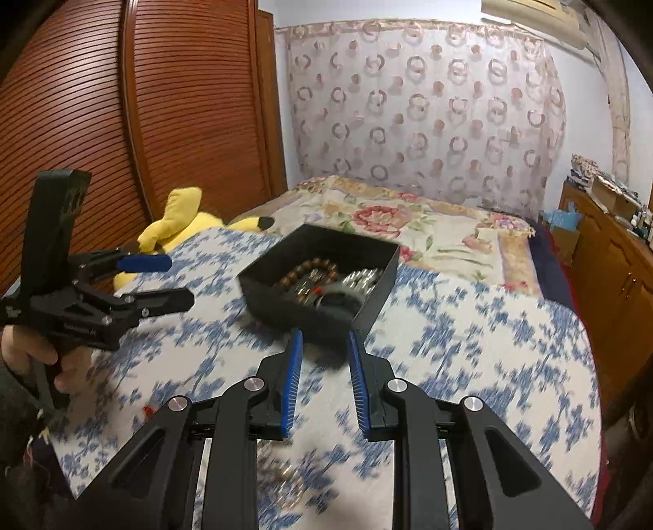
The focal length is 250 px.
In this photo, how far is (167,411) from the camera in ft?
0.19

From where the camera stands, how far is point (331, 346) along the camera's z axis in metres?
0.22

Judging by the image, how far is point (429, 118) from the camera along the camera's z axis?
59.52 inches

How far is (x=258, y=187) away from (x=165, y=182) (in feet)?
1.91

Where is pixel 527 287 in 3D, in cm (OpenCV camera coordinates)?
(68.8, 4.1, 64.9)

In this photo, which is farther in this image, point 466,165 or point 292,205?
point 466,165

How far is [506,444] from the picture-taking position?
45 millimetres

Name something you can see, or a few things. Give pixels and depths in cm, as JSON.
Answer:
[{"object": "wooden sliding door", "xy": [163, 122], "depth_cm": 66.3}, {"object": "box", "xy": [285, 305], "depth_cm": 21.6}]

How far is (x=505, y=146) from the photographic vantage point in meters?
1.32

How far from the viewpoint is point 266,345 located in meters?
0.24

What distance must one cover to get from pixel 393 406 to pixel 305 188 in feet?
4.51

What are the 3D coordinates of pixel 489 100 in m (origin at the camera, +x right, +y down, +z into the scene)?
(1.196, -1.267, 1.193)

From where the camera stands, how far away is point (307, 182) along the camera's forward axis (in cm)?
136.9

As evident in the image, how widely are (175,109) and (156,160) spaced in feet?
0.73

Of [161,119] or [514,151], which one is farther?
[514,151]

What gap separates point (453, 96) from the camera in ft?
4.33

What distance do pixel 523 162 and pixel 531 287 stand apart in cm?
135.4

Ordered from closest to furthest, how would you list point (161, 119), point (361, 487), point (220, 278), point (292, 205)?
point (361, 487)
point (220, 278)
point (161, 119)
point (292, 205)
